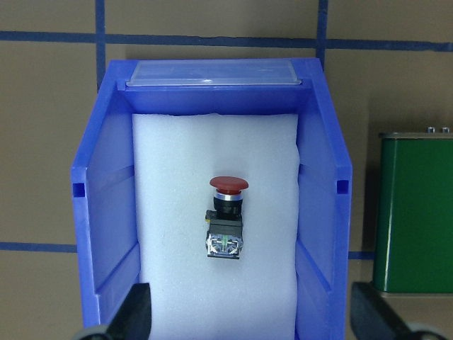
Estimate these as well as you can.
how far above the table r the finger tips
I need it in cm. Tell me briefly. The tips are 22 cm up.
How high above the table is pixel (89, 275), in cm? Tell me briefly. Its height is 14 cm.
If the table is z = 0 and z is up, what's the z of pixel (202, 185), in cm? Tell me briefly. It's 3 cm up.
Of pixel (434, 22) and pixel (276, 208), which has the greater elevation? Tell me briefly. It's pixel (276, 208).
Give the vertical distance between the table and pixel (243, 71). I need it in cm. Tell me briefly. Its height is 6 cm.
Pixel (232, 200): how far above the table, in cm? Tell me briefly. It's 6 cm up.
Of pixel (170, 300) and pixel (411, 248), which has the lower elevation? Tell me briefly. It's pixel (170, 300).
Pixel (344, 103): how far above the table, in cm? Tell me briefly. It's 0 cm up.
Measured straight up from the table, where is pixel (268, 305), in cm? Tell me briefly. It's 3 cm up.
